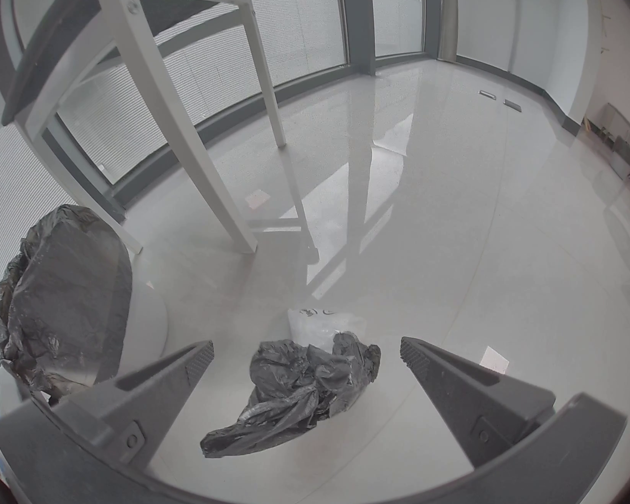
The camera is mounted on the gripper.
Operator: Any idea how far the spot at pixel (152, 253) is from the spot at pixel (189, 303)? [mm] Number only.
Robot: 194
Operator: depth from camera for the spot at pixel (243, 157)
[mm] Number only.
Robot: 528
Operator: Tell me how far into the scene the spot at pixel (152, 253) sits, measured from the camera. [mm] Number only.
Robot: 384
